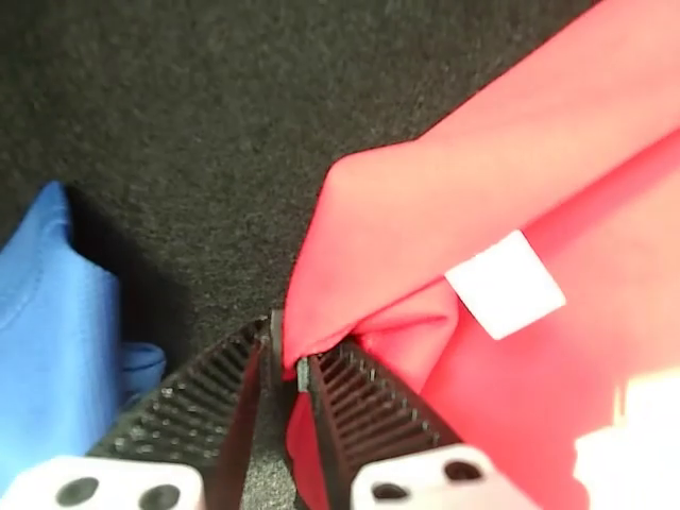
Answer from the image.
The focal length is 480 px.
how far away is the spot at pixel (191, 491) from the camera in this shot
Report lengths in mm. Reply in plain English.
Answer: Looks like 70mm.
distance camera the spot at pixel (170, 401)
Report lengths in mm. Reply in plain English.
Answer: Looks like 93mm.
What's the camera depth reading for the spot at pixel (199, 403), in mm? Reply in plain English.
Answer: About 93mm from the camera.
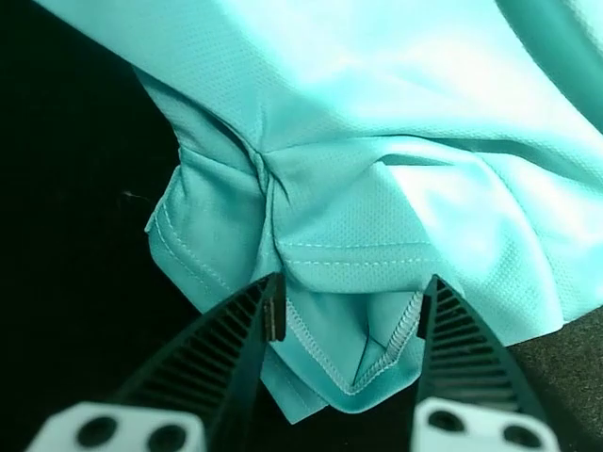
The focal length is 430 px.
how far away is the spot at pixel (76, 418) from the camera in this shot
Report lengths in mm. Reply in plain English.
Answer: Looks like 73mm.
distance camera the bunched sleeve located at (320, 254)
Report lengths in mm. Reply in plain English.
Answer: Looks like 141mm.
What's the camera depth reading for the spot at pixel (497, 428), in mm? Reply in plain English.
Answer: About 73mm from the camera.
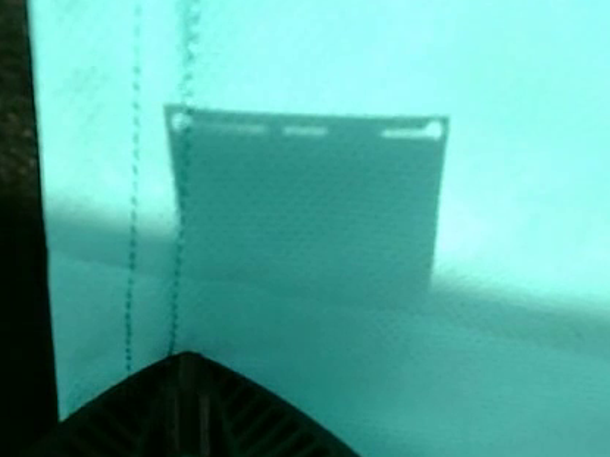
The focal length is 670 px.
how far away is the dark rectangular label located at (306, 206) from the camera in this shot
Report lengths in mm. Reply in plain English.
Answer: Looks like 120mm.
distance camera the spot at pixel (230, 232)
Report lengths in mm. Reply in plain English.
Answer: Looks like 120mm.
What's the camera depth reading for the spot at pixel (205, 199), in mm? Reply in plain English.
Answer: About 117mm from the camera.
